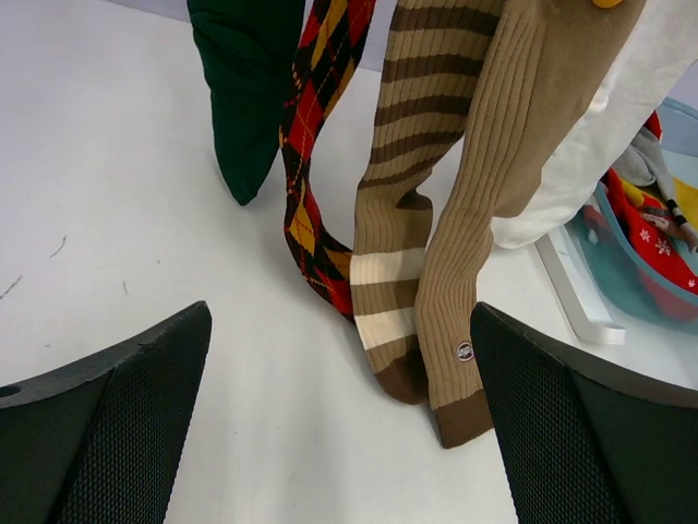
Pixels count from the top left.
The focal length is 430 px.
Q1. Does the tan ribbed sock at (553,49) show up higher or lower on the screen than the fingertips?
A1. higher

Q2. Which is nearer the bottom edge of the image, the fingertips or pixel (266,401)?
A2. pixel (266,401)

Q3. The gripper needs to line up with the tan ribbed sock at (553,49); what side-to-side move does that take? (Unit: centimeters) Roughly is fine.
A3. 10 cm to the right

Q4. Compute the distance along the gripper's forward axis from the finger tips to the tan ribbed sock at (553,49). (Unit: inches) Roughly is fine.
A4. 5 in

